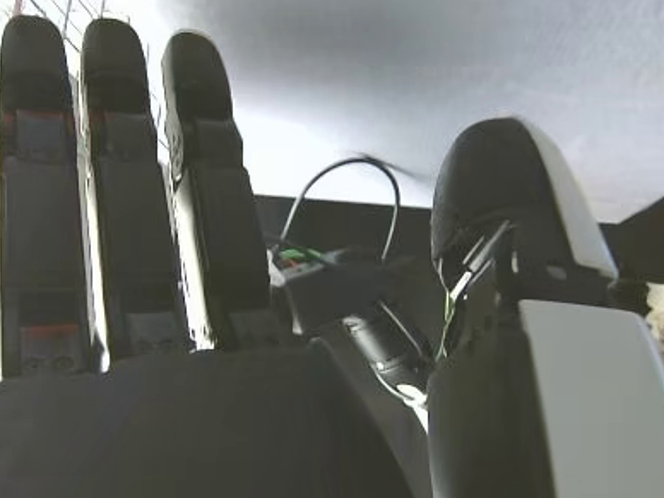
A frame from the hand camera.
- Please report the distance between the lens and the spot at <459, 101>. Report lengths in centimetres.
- Approx. 40.0 centimetres.
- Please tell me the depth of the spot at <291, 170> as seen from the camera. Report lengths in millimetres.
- Approx. 543 millimetres.
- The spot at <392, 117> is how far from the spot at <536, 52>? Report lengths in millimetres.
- Approx. 116 millimetres.
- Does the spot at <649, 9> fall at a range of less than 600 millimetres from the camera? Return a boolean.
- True
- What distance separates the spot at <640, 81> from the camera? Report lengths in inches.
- Approx. 13.9 inches.
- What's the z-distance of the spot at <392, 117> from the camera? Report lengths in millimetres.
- Approx. 427 millimetres.
